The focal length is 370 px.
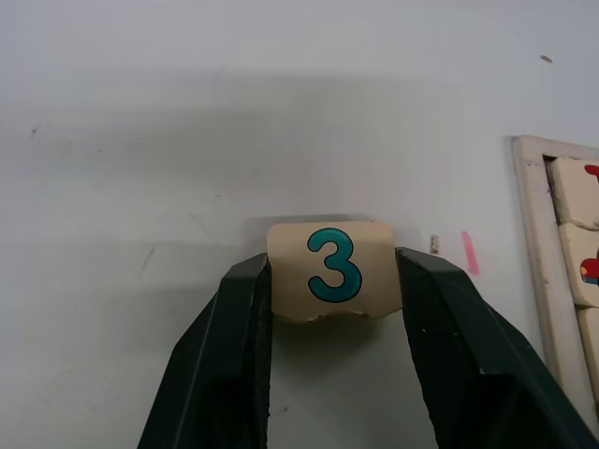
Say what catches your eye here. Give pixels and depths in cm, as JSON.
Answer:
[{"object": "small tile", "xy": [331, 270], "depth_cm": 9.7}]

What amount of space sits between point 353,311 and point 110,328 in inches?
2.50

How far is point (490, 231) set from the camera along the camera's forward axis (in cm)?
12.5

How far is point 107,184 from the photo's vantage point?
11.4cm

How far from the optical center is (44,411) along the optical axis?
3.43 inches

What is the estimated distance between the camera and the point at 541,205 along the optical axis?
0.422ft

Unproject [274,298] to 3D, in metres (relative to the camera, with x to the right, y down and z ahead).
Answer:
(-0.006, 0.019, 0.094)

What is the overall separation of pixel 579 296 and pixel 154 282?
12.8 cm

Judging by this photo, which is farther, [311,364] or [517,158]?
[517,158]

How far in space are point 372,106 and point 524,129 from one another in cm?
6.3

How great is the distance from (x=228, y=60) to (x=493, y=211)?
0.11 m

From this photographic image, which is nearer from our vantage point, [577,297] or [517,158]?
[577,297]

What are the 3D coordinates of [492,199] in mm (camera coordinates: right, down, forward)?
(68, -9, 130)

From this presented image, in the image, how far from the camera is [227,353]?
0.200ft

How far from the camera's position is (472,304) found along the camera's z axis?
68 millimetres

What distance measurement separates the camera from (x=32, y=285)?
0.324 feet

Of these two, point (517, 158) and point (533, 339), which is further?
point (517, 158)

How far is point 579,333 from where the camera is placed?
11.1 centimetres
